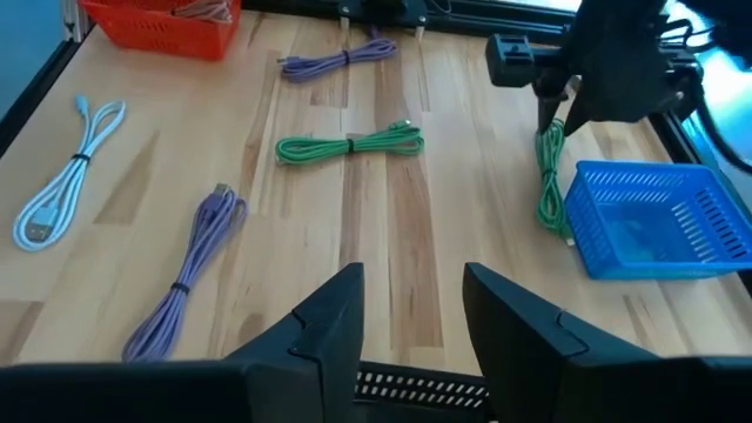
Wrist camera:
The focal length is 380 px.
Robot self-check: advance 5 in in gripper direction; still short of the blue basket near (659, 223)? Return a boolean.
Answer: true
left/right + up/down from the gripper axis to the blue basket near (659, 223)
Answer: right: 11.4 in; down: 4.0 in
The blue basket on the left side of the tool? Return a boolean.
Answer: false
